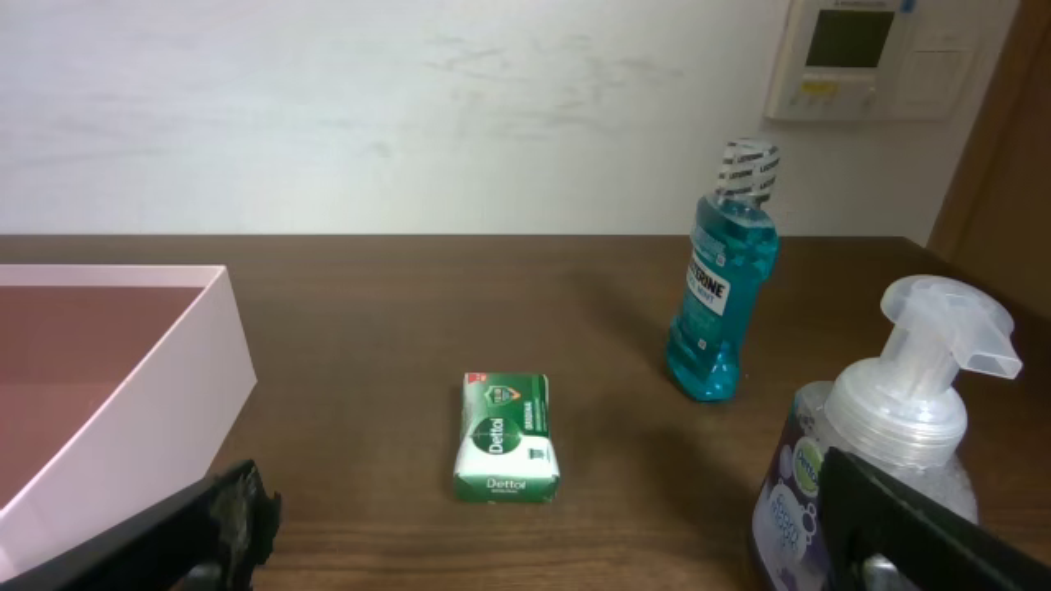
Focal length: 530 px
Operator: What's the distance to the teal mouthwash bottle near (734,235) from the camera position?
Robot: approximately 32.8 centimeters
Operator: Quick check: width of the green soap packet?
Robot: approximately 4.9 centimeters
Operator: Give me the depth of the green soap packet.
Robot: approximately 28.4 centimeters
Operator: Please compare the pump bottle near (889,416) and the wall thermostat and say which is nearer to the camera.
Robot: the pump bottle
